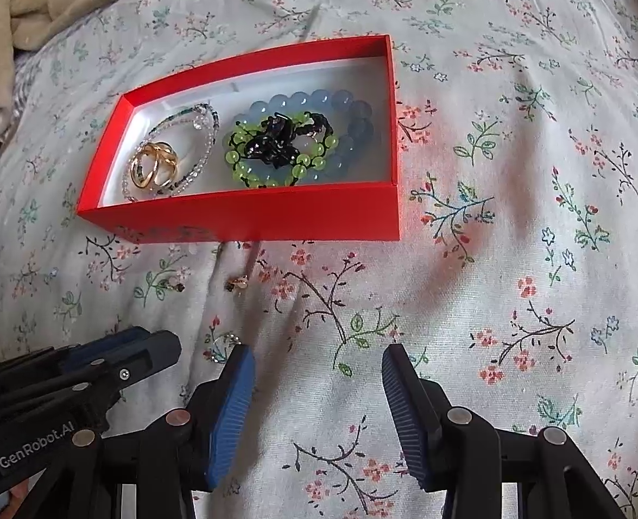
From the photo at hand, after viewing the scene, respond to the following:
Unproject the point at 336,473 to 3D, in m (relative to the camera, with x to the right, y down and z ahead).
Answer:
(0.008, 0.098, 0.131)

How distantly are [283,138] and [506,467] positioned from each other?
14.6cm

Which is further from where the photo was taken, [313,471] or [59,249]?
[59,249]

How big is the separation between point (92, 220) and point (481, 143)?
0.24 meters

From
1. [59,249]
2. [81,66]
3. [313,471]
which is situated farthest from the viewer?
[81,66]

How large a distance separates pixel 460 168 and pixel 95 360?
212 mm

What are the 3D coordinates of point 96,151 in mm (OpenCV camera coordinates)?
(-141, -70, 171)

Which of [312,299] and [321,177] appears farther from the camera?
[312,299]

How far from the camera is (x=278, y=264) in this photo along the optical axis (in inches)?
6.93

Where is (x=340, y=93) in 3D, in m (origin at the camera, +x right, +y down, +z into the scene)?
(0.010, -0.081, 0.150)

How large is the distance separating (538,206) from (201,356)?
0.665 feet

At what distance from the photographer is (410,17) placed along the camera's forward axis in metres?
0.25

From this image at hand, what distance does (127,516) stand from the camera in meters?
0.14

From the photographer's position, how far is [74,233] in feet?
0.71

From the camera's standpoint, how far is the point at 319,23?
0.821 feet

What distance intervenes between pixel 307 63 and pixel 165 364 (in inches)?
6.99

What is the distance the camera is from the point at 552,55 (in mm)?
191

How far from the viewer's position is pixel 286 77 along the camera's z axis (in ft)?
0.54

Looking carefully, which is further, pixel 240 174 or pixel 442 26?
pixel 442 26

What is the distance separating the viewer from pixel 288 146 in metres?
0.14

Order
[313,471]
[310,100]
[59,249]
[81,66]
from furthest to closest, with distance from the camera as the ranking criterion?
[81,66]
[59,249]
[310,100]
[313,471]

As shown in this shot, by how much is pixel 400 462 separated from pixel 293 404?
57 mm

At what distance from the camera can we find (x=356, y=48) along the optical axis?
14.9 centimetres
